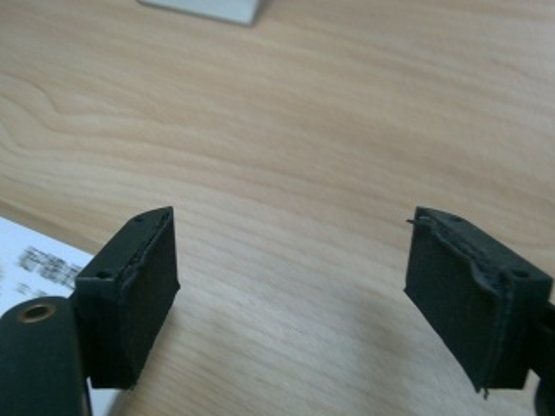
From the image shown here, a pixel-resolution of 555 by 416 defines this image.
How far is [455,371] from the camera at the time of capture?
118mm

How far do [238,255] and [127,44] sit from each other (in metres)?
0.146

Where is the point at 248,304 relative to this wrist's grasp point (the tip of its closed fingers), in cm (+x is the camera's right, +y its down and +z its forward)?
(-1.4, 2.7, 1.8)

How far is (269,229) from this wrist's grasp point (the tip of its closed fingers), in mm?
33

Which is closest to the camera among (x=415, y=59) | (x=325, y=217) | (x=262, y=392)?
(x=262, y=392)

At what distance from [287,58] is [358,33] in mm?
41

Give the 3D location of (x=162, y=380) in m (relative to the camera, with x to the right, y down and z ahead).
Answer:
(-0.037, 0.056, 0.120)

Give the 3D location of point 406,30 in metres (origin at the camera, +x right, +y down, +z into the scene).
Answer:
(0.068, -0.094, 0.201)

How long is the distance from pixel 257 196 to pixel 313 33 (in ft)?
0.348

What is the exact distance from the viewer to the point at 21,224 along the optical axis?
151 mm

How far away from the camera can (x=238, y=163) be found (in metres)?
0.162

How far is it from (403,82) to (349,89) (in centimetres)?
2.6

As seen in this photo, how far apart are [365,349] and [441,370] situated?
0.023 m

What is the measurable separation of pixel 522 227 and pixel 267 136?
0.106 m

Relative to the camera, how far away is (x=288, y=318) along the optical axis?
5.04 inches

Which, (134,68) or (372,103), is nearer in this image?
(372,103)

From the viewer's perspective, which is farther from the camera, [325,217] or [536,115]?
[536,115]

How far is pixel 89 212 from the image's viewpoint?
0.500 ft

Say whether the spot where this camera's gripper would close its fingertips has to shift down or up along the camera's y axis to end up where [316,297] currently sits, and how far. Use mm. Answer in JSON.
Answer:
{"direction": "down", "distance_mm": 24}

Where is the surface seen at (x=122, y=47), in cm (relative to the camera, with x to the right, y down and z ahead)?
(-8.7, -9.0, 20.6)

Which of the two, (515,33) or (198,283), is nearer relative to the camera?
(198,283)

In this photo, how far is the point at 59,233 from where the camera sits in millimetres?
148

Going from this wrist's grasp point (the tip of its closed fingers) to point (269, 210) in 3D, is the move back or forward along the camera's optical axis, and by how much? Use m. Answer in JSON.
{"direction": "forward", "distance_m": 0.037}

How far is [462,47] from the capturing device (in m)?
0.192

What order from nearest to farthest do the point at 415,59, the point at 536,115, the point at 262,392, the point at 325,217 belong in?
the point at 262,392, the point at 325,217, the point at 536,115, the point at 415,59

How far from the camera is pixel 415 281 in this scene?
9.9 cm

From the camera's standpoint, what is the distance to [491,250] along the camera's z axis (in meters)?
0.073
